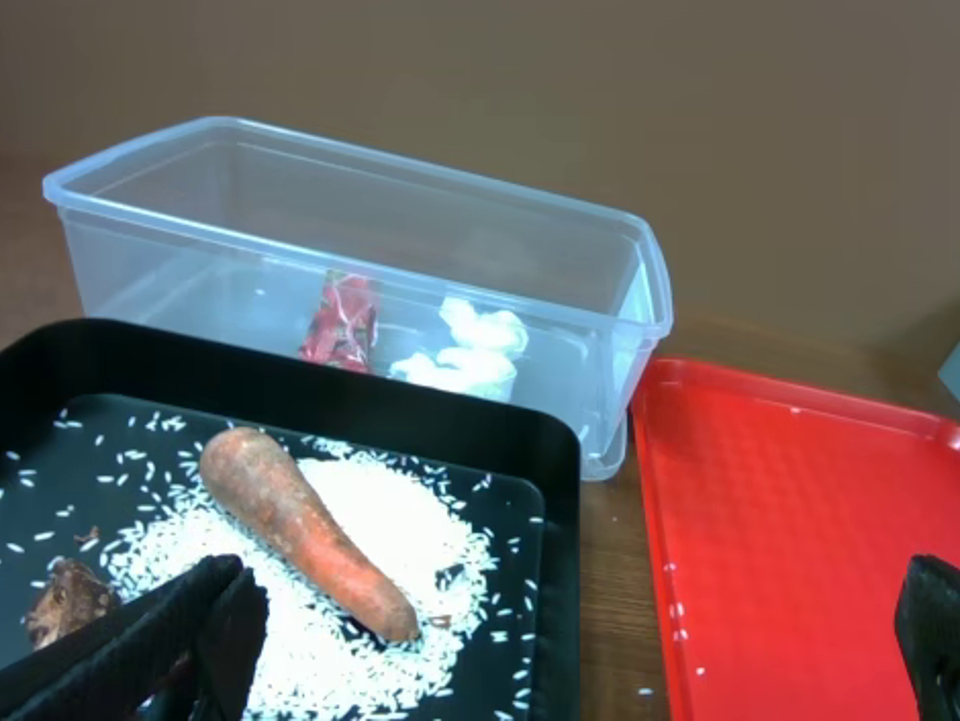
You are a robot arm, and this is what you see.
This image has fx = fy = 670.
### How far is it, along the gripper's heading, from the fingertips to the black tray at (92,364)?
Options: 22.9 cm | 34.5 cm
22.9 cm

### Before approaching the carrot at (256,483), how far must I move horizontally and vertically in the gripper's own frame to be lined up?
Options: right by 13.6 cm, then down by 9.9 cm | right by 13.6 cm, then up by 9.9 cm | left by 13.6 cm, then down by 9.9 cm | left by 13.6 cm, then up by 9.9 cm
left by 13.6 cm, then down by 9.9 cm

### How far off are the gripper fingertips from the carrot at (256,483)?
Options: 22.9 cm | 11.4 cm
22.9 cm

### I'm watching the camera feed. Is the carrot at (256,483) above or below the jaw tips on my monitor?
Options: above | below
above

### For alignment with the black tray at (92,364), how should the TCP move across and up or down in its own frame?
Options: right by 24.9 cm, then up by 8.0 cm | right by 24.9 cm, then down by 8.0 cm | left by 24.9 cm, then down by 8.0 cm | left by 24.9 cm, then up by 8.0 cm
left by 24.9 cm, then down by 8.0 cm

